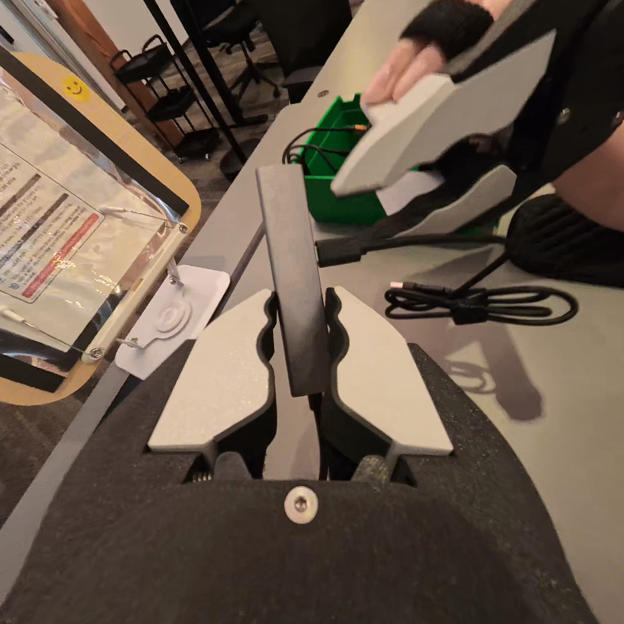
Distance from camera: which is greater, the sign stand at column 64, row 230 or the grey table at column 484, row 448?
The sign stand.
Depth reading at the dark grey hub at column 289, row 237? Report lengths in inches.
4.8 inches.
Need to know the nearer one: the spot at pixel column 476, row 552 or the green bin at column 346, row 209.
The spot at pixel column 476, row 552.
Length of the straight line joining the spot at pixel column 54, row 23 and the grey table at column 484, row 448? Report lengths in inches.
205.9 inches.
